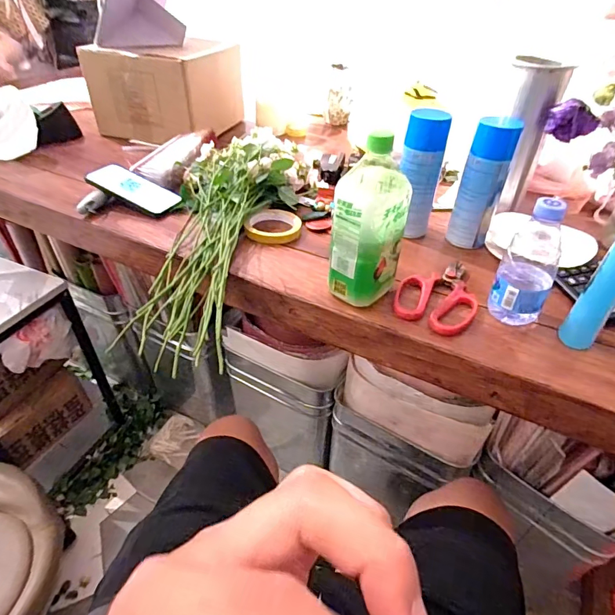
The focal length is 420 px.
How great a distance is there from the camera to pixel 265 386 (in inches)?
39.68

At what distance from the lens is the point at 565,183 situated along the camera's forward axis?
891 millimetres

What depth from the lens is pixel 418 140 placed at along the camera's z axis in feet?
2.09

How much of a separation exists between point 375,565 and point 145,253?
26.23 inches

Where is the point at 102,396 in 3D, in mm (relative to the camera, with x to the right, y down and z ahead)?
(-593, 258, 1217)

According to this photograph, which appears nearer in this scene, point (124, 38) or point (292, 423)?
point (124, 38)

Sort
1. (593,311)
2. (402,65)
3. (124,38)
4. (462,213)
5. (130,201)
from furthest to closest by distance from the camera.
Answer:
1. (402,65)
2. (124,38)
3. (130,201)
4. (462,213)
5. (593,311)

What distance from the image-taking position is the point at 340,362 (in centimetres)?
87.4

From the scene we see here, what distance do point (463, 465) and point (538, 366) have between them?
0.34 m

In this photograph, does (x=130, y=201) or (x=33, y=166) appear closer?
(x=130, y=201)

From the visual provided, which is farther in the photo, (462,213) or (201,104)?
(201,104)

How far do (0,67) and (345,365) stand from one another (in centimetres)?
144.8

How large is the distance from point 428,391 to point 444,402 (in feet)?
0.10

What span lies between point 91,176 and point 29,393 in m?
0.58

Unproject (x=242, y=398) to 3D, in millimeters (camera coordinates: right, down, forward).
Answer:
(-178, 250, 1157)

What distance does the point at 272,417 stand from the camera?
1.19 m

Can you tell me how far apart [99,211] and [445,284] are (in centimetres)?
60.0

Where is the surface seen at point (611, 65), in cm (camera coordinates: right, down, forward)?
(63.7, -50.7, 87.9)

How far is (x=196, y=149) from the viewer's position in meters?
0.90

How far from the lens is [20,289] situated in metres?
0.90

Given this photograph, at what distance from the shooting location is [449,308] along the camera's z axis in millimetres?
566

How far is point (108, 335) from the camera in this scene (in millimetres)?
1204

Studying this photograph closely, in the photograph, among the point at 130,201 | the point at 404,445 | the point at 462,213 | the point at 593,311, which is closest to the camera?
the point at 593,311
